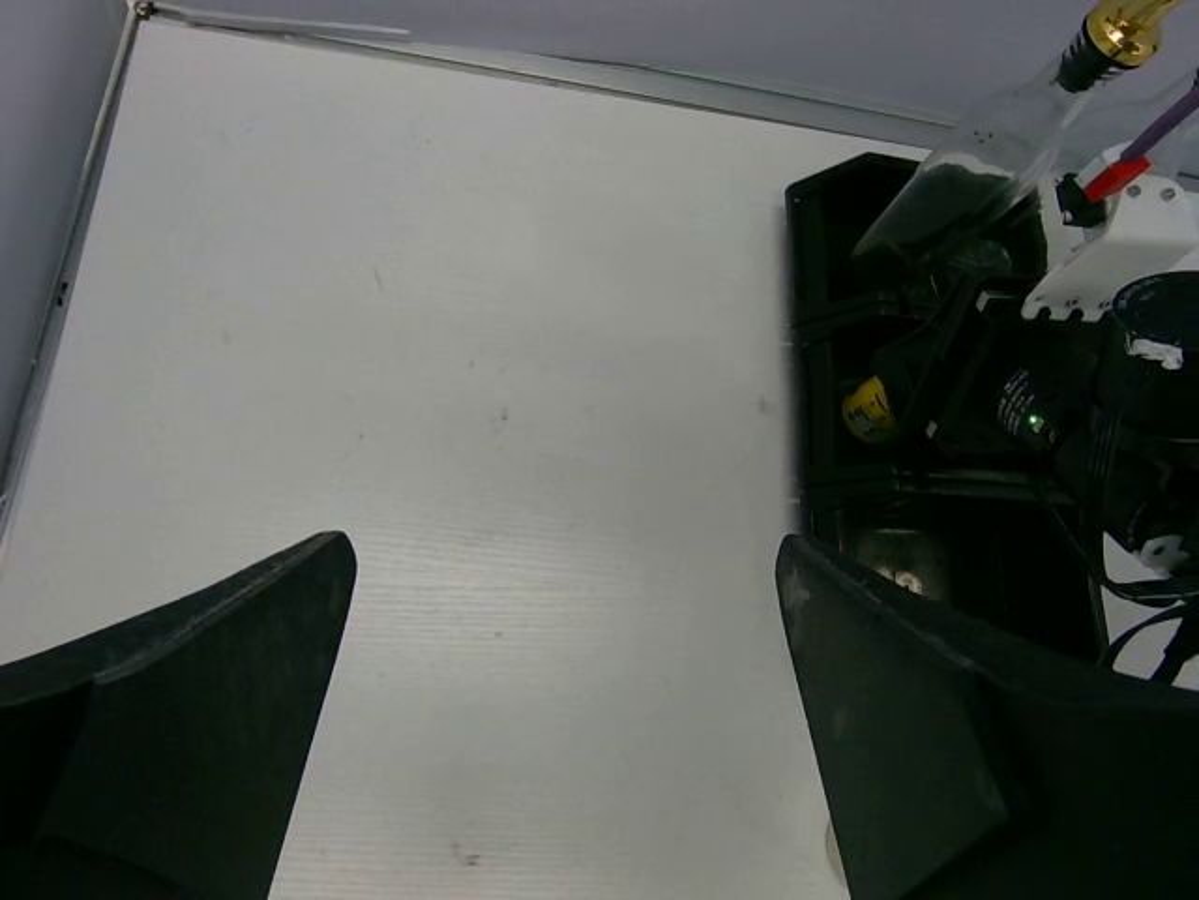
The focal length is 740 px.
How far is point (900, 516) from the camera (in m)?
0.505
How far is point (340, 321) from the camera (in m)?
0.502
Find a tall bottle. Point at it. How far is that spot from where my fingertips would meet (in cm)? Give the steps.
Where the fingertips would meet: pixel (564, 545), depth ≈ 14.9 cm
Tall bottle: pixel (1001, 149), depth ≈ 39.5 cm
Ahead = object depth - fingertip depth = 39.5 - 14.9 = 24.6 cm
Right of the fingertips ≈ 22.9 cm
Down from the fingertips ≈ -18.7 cm
Total distance = sqrt(ahead^2 + right^2 + down^2) = sqrt(24.6^2 + 22.9^2 + (-18.7)^2) = 38.5 cm
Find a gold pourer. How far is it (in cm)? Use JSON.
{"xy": [1113, 32], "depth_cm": 33.5}
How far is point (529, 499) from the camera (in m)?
0.490
